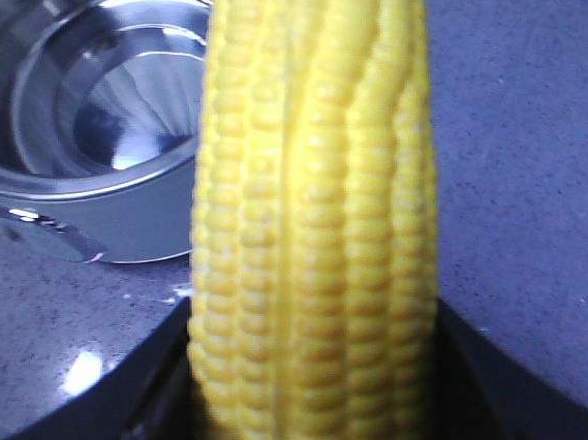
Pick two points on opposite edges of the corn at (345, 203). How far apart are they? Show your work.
Real size ≈ 4.2 cm
Endpoints: (194, 203), (434, 203)
Size in the image = 434 − 194 = 240 px
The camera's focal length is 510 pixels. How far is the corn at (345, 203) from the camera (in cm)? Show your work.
Depth = focal length × real size / size in the image = 510 × 4.2 / 240 = 8.9 cm
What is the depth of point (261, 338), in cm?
7.9
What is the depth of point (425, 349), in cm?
8.4
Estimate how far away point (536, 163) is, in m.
0.394
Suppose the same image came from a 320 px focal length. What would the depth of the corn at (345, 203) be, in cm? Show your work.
Depth = focal length × real size / size in the image = 320 × 4.2 / 240 = 5.6 cm
